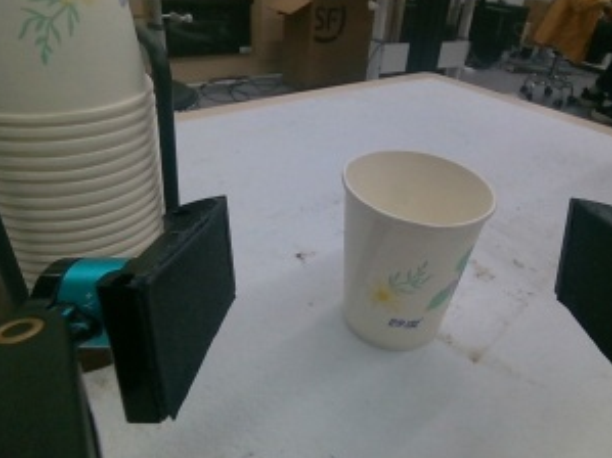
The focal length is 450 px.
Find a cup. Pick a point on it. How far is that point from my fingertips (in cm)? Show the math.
Where the fingertips would meet: pixel (394, 248), depth ≈ 11.4 cm
Cup: pixel (416, 248), depth ≈ 18.2 cm
Ahead = object depth - fingertip depth = 18.2 - 11.4 = 6.8 cm
Right of the fingertips ≈ 1.5 cm
Down from the fingertips ≈ 0.5 cm
Distance = √(ahead² + right² + down²) = √(6.8² + 1.5² + 0.5²) = 7.0 cm
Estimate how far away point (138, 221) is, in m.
0.194
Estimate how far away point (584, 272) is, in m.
0.097
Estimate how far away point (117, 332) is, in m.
0.068
